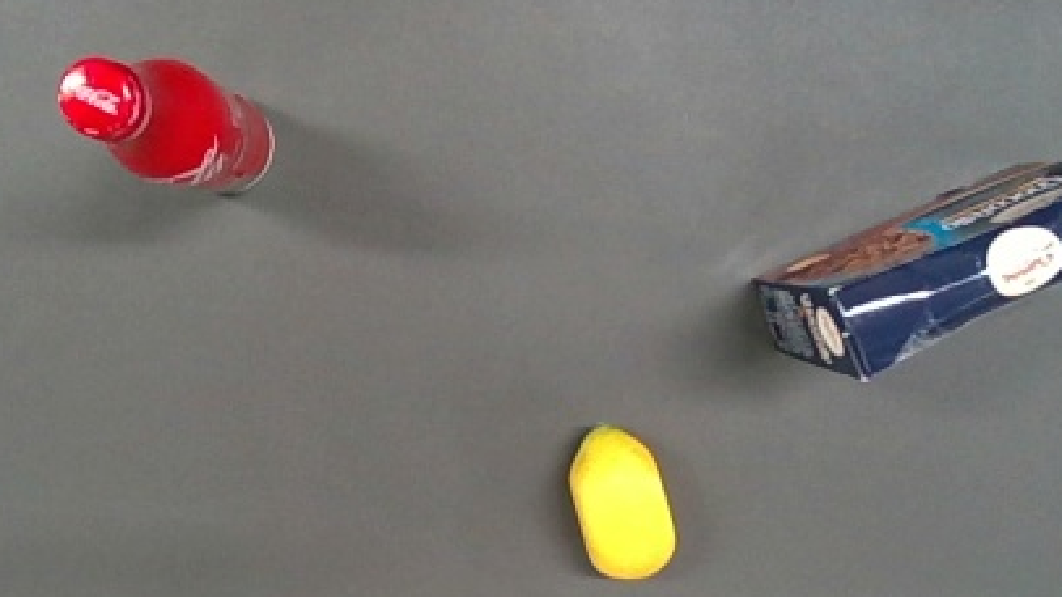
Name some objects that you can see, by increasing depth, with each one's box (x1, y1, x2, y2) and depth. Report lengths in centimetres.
red bottle: [58, 58, 275, 194]; 38.1 cm
yellow lemon: [568, 424, 675, 579]; 50.6 cm

